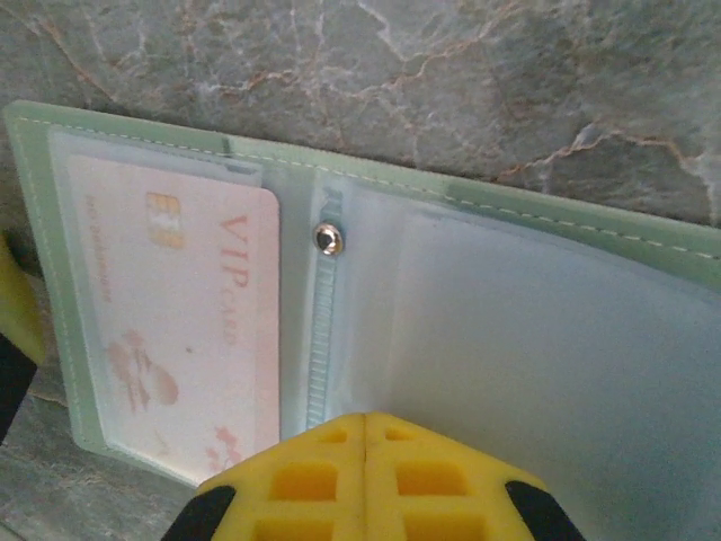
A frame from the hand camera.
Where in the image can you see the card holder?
(541, 338)

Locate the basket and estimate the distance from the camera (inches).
Can't see any basket

